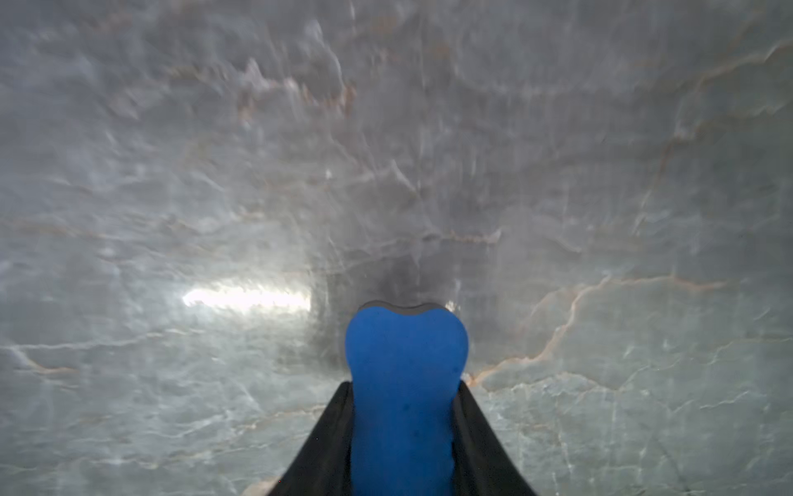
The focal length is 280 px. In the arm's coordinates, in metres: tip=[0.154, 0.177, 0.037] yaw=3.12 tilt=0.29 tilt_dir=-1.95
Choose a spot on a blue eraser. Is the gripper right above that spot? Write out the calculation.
Blue eraser: at (405, 344)
Where the gripper would land: (399, 400)
Offset right in the picture ≈ 0.001 m
Offset up in the picture ≈ 0.023 m
Picture right, in the arm's axes = (cos(yaw), sin(yaw)) = (cos(3.12), sin(3.12)) = (-1.000, 0.022)
Picture up, in the arm's axes = (-sin(yaw), cos(yaw)) = (-0.022, -1.000)
Move = offset right * picture right + offset up * picture up = 0.001 * (-1.000, 0.022) + 0.023 * (-0.022, -1.000) = (-0.002, -0.023) m
New position = tip + move = (0.154, 0.177) + (-0.002, -0.023) = (0.152, 0.154) m
Distance to move = sqrt((-0.002)^2 + (-0.023)^2) = 0.023 m
Lined up (within 0.02 m)? 0.023 >= 0.02, so no
